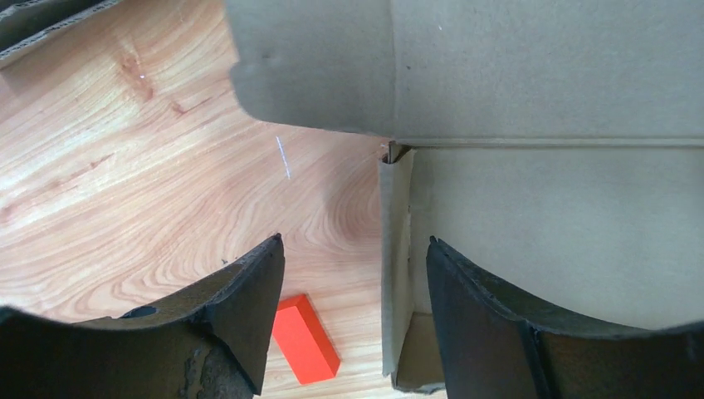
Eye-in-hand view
Q: Ranking the spot at pixel (252, 332) and the spot at pixel (12, 201) by distance from the camera, which comes out farther?
A: The spot at pixel (12, 201)
Q: Could you check which is nearer to the camera, the spot at pixel (365, 158) or the spot at pixel (356, 336)?
A: The spot at pixel (365, 158)
Q: What distance is the spot at pixel (674, 182) from the camera at (inches)?
A: 5.9 inches
Q: In this image, is the spot at pixel (99, 222) over 20 inches away from the camera? Return a boolean.
A: False
Q: What's the range from the camera to the spot at pixel (310, 140) (inches)?
A: 7.2 inches
